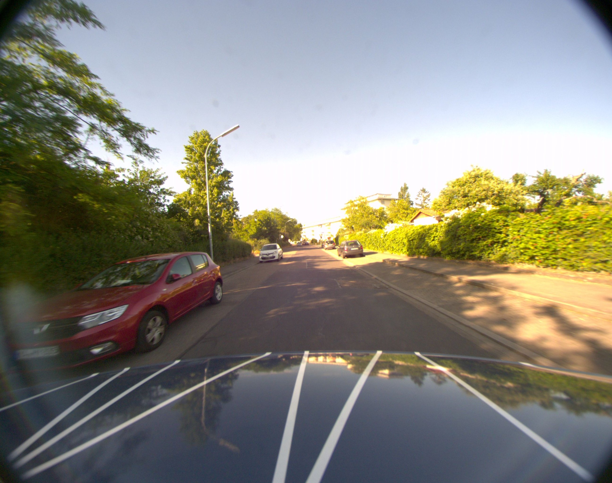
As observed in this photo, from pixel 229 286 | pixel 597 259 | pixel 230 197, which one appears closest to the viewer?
pixel 597 259

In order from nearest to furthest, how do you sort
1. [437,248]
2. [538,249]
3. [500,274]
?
[538,249] < [500,274] < [437,248]

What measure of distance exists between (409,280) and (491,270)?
2.81 m

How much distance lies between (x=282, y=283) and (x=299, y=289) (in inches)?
54.2

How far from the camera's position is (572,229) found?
5.37 m

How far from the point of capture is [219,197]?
37140 millimetres

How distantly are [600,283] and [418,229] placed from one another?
771cm

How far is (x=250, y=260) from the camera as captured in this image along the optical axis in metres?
21.6

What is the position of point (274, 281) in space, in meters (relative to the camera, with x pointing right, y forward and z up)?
(-1.42, 9.38, -1.63)

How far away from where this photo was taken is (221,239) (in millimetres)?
17817

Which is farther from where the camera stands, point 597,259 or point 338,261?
point 338,261

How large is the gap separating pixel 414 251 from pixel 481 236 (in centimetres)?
532

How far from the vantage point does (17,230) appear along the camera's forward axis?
13.6 feet

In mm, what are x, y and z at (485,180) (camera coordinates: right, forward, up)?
(9365, 11288, 3347)

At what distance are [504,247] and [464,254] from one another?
1.63m

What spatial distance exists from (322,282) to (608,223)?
7466mm

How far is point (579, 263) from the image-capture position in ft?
17.7

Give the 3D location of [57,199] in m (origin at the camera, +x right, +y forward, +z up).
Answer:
(-7.12, 6.12, 1.26)

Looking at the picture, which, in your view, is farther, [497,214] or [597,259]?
[497,214]

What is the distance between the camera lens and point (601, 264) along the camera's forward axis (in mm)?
5057

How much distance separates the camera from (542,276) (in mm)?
6117

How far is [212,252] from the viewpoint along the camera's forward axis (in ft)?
45.3

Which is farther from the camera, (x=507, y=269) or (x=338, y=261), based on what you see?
(x=338, y=261)
